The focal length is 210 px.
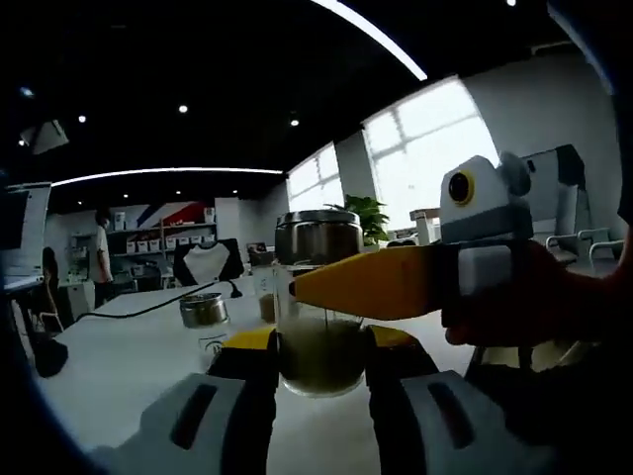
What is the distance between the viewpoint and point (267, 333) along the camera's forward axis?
9.6cm

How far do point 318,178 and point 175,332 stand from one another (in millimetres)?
3715

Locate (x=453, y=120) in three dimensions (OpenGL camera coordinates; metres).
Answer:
(1.518, 1.362, -1.798)

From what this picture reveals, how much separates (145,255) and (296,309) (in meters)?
5.262

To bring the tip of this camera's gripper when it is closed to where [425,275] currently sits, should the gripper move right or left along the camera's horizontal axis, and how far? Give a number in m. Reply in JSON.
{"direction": "right", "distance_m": 0.038}

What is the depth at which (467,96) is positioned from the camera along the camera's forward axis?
5.118ft

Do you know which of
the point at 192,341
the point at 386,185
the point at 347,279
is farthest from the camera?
the point at 386,185

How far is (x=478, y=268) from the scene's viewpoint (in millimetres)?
63

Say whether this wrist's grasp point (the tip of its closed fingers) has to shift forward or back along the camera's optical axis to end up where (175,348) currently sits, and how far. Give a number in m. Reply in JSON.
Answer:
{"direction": "forward", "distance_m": 0.083}

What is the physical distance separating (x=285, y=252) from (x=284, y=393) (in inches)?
5.14

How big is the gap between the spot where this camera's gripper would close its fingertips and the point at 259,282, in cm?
23.6

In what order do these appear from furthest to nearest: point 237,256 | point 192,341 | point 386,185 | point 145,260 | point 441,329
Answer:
point 145,260, point 386,185, point 237,256, point 441,329, point 192,341

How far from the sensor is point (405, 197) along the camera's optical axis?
8.161ft

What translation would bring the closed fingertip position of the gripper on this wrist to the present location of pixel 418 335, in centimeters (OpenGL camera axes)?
(11.1, -6.3, -7.6)

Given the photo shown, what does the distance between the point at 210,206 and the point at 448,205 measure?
5.506 meters

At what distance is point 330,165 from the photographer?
11.481 ft

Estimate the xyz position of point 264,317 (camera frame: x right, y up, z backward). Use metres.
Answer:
(-0.103, -0.141, -0.335)

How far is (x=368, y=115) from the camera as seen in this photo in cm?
267.8

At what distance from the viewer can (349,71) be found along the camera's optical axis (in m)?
1.995

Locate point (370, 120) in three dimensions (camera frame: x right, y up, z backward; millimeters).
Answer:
(700, 1742, -2710)

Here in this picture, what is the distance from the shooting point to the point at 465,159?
1.799 metres

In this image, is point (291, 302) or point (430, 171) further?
point (430, 171)

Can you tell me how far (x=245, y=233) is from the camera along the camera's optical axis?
5105 mm

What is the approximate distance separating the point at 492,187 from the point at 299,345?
5.90 inches

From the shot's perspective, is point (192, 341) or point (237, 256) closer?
point (192, 341)

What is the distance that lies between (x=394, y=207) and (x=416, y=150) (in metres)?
0.812
